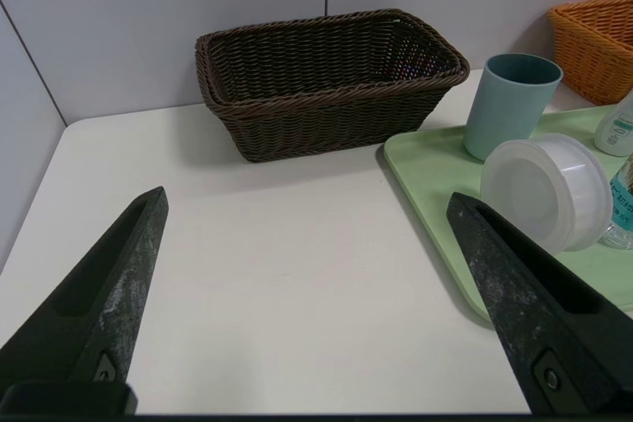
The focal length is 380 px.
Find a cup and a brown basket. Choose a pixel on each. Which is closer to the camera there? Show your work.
Cup: at (526, 74), depth ≈ 40.6 cm
Brown basket: at (331, 77), depth ≈ 56.0 cm
Depths: 40.6 < 56.0
Closer: cup
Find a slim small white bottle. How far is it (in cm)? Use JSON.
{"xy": [622, 126], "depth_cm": 41.5}
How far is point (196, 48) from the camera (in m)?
0.468
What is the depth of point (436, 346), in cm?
29.6
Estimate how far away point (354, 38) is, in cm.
53.1
